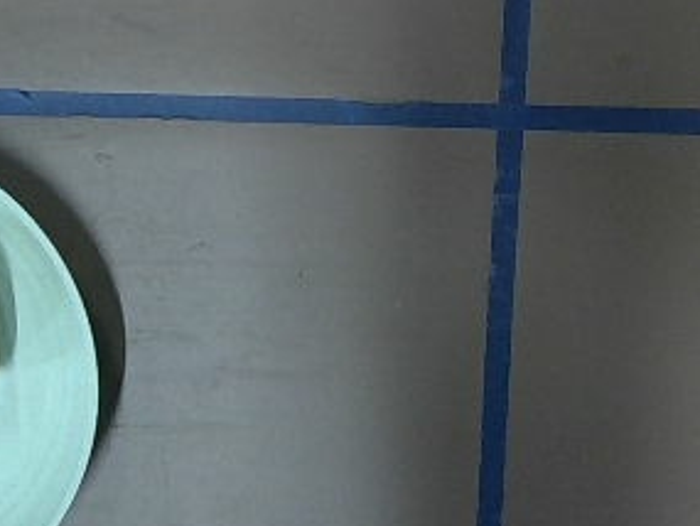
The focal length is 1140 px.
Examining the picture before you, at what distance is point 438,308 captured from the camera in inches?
17.96

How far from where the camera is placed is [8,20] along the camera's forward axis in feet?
1.42

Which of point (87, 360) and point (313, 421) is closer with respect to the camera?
point (87, 360)

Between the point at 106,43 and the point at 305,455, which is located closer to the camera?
the point at 106,43

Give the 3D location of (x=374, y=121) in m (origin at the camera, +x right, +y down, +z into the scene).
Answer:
(0.009, -0.055, 0.443)

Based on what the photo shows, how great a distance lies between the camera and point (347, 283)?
1.489 feet

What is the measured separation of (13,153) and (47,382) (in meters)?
0.09

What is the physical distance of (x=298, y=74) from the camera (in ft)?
1.44

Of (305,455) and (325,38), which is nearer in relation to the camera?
(325,38)

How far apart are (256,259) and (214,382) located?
0.05 meters

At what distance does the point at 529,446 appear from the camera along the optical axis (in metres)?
0.47

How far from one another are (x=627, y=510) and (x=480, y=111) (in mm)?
171

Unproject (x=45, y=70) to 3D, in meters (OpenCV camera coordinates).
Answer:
(-0.120, -0.076, 0.437)

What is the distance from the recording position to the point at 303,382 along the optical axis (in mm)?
461

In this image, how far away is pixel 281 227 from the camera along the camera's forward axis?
45.0 centimetres

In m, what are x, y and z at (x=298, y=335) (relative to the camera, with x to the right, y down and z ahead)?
(-0.021, 0.029, 0.457)

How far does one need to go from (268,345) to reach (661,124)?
17.6cm

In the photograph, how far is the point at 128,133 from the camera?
0.44 m

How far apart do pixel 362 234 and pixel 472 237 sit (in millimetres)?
43

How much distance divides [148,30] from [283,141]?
2.69 inches

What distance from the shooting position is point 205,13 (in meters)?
0.43
